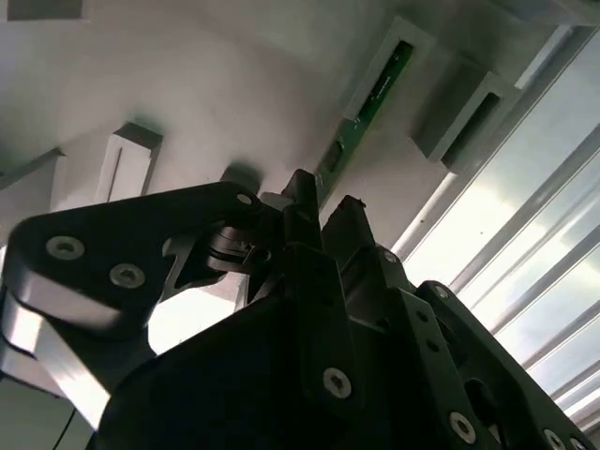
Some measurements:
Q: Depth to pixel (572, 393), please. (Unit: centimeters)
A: 24.8 centimeters
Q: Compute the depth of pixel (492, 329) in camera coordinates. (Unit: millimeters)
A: 222 millimeters
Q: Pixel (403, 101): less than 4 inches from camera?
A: no
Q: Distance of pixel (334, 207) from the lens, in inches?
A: 6.9 inches
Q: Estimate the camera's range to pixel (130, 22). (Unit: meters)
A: 0.138 meters
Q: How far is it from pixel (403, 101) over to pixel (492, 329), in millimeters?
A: 154 millimeters
